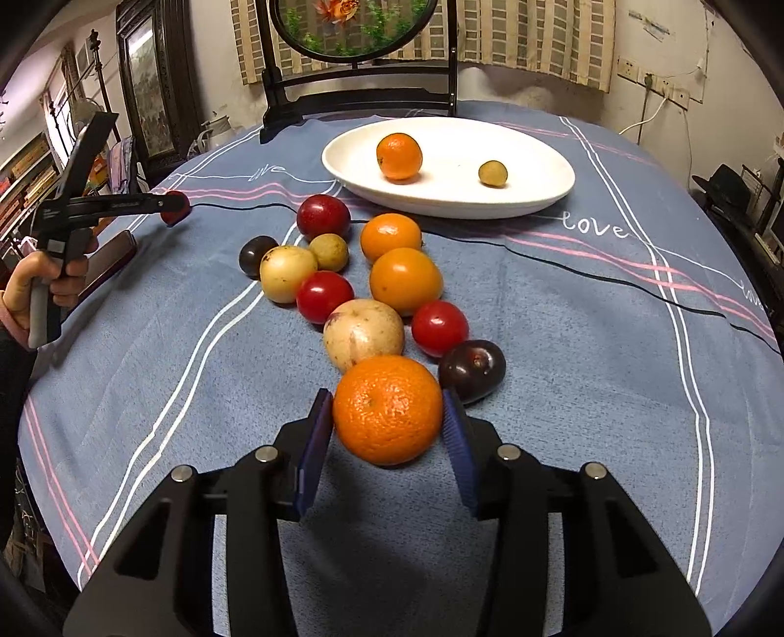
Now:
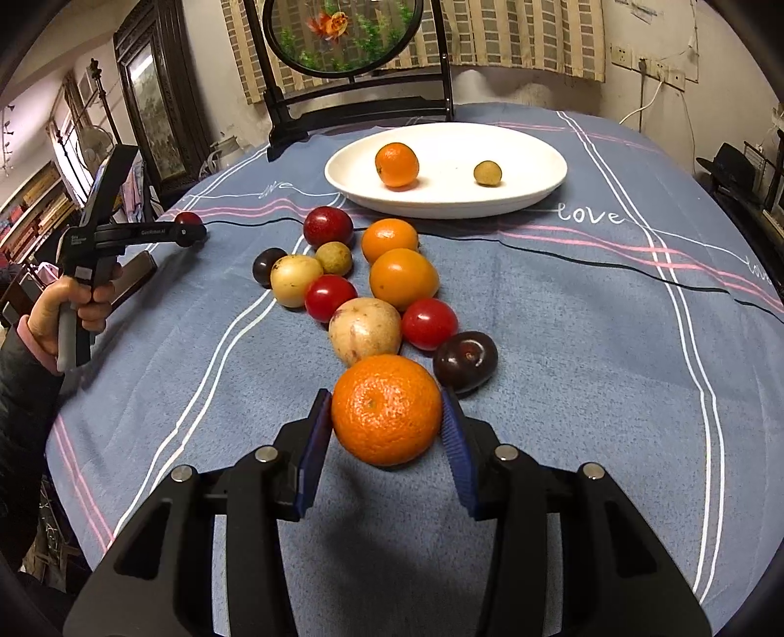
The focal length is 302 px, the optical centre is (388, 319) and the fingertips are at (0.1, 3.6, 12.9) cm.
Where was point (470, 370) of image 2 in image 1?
[477, 378]
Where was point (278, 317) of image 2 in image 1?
[265, 313]
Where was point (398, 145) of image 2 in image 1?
[402, 136]
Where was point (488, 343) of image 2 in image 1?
[496, 351]
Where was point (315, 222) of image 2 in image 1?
[311, 211]
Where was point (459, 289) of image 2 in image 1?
[462, 296]
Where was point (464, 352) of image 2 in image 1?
[471, 358]
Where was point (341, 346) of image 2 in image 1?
[339, 354]
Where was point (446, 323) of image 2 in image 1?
[455, 329]
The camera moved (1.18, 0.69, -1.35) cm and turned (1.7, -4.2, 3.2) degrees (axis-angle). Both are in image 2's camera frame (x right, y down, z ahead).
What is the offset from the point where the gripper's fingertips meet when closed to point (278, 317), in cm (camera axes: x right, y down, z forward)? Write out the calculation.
In image 1: (265, 313)
Lens distortion: too large to triangulate
Depth ≈ 19.8 cm
Right of the camera ≈ -7.5 cm
Down from the camera ≈ -0.2 cm
From the fingertips = (right, down, depth) - fingertips = (-7.5, -0.2, 19.8) - (0.1, 3.6, 12.9) = (-7.6, -3.8, 6.9) cm
Is that point where the fingertips would close? no
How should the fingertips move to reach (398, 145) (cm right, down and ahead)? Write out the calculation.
In image 1: (402, 136)
Lens distortion: noticeable, but triangulation still works here
Without the rotation = (402, 136) rotated by (-1.7, 4.2, -3.2) degrees = (414, 146)
Shift in x = 414 - 398 = 16 px
Pixels from centre = 414 - 388 = 26 px
Depth = (focal length · move right - pixels from centre · move ahead) / shift = (302 · 1.18 - 26 · (-1.35)) / 16 = (356.36 - (-35.1)) / 16 = 391.46 / 16 = 24.5 cm
Right of the camera ≈ 0.9 cm
Down from the camera ≈ -16.1 cm
From the fingertips = (right, down, depth) - fingertips = (0.9, -16.1, 24.5) - (0.1, 3.6, 12.9) = (0.8, -19.7, 11.6) cm
Is that point where the fingertips would close? no
